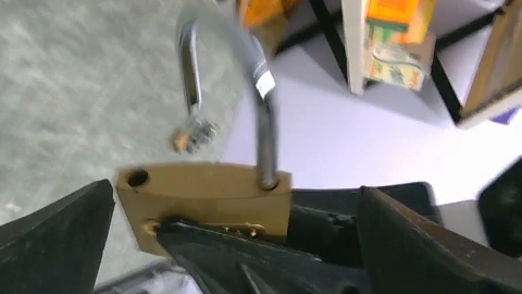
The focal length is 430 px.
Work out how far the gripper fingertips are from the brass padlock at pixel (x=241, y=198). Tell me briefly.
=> From the fingertips, the distance to the brass padlock at pixel (x=241, y=198) comes to 0.6cm.
